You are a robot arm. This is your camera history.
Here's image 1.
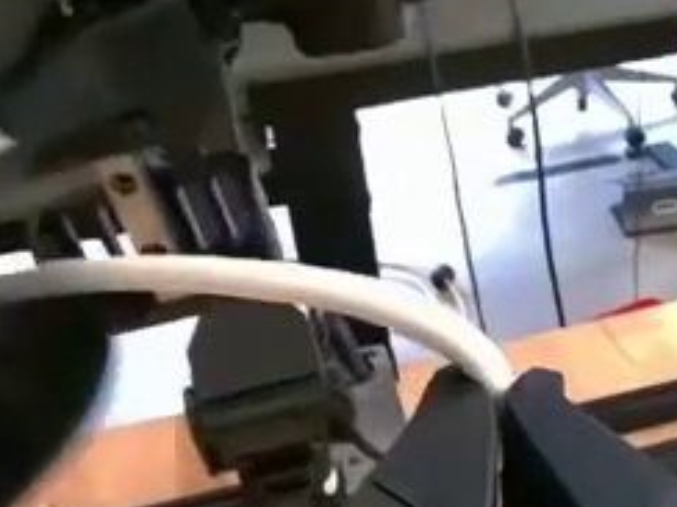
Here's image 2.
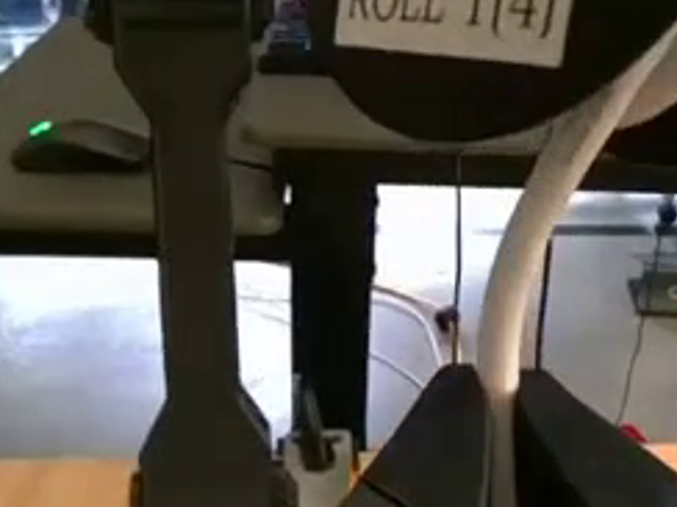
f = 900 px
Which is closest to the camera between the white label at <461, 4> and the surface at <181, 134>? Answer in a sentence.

For the white label at <461, 4> versus the surface at <181, 134>, closer to the camera is the white label at <461, 4>.

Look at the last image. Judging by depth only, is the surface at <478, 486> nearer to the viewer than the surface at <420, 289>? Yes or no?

yes

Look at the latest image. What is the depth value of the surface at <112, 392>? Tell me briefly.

The surface at <112, 392> is at a depth of 196.6 cm.

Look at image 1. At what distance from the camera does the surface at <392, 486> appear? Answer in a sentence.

The surface at <392, 486> lies at roughly 7.4 cm from the camera.

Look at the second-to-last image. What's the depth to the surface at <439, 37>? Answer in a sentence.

The range from the camera to the surface at <439, 37> is 74.4 cm.

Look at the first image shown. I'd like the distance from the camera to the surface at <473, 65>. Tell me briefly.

The depth at the surface at <473, 65> is 73.4 cm.

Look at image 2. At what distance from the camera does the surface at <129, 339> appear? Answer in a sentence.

The range from the camera to the surface at <129, 339> is 214.4 cm.

